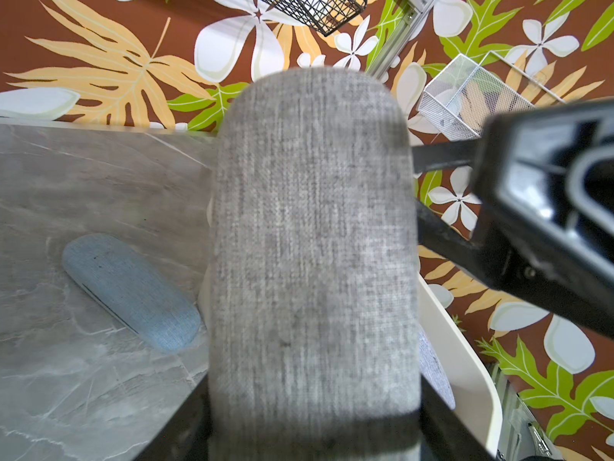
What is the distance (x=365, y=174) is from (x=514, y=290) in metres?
0.10

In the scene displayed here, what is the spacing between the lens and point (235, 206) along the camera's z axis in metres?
0.07

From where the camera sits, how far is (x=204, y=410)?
0.06 m

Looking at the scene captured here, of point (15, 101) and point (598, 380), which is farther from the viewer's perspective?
point (598, 380)

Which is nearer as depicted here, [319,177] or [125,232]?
[319,177]

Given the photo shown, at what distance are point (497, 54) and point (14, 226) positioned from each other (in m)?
0.82

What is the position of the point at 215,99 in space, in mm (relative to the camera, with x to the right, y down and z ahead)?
(-183, -247, 522)

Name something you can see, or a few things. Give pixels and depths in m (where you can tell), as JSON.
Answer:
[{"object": "light blue case", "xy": [129, 291], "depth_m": 0.282}, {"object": "grey woven glasses case", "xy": [313, 246]}]

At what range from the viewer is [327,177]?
0.07 meters

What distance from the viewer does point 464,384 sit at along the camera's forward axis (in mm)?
308

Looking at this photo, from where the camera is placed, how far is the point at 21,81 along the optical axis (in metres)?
0.35

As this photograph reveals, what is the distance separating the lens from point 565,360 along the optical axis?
529 millimetres

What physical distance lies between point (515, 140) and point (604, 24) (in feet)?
2.19

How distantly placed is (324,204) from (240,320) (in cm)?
3.4

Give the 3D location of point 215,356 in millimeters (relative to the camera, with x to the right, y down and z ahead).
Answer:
(-23, 29, 65)

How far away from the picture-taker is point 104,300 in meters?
0.27

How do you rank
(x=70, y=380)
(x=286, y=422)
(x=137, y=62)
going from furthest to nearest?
1. (x=137, y=62)
2. (x=70, y=380)
3. (x=286, y=422)

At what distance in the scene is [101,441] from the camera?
0.24 m
